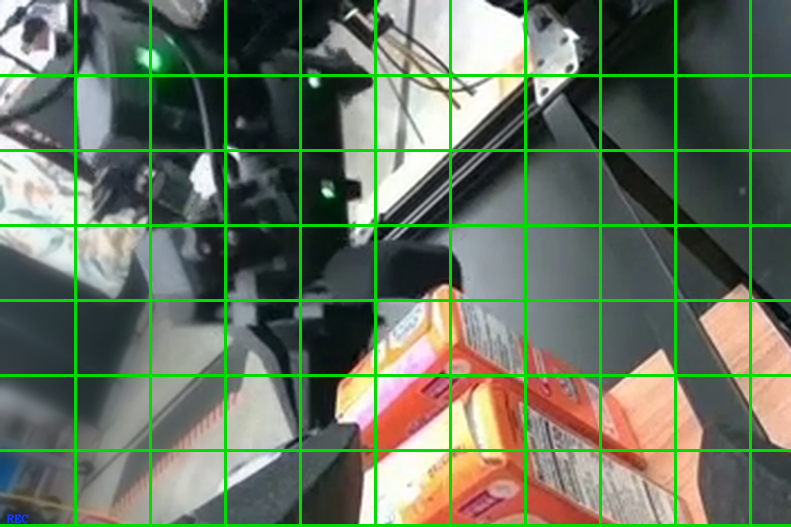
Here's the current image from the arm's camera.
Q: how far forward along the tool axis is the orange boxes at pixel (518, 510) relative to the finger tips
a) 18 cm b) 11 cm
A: b) 11 cm
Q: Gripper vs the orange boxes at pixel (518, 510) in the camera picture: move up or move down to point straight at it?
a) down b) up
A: a) down
